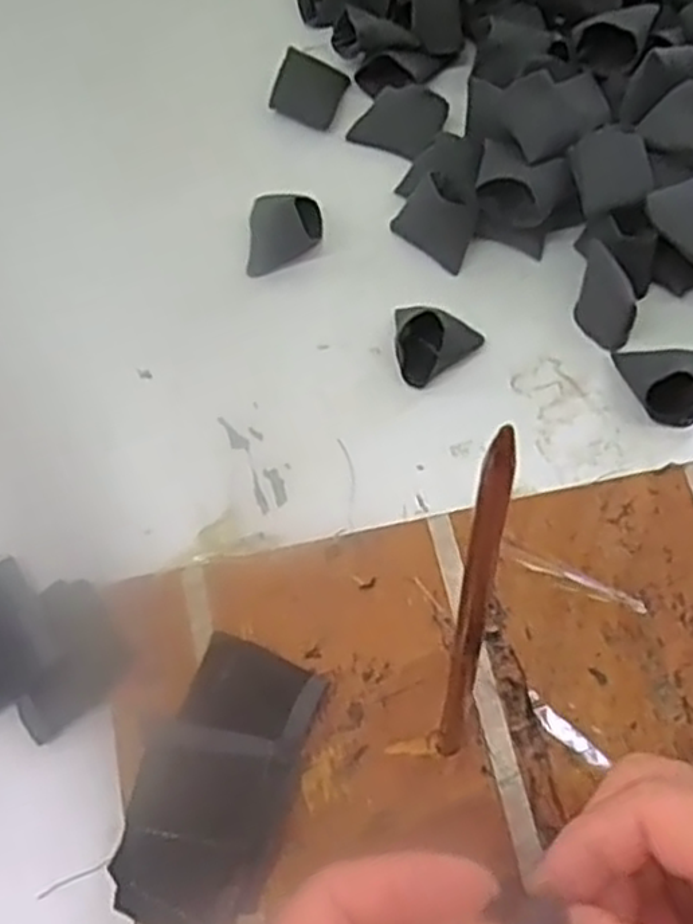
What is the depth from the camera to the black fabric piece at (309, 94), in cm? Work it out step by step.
Edge pixels: (276, 76), (339, 105)
Physical size across the line of sight ≈ 3.7 cm
Apparent size = √((339 − 276)² + (105 − 76)²) = 69 px
Focal length ≈ 910 px
Distance = focal length × physical size ÷ apparent size = 910 × 3.7 ÷ 69 = 48.8 cm
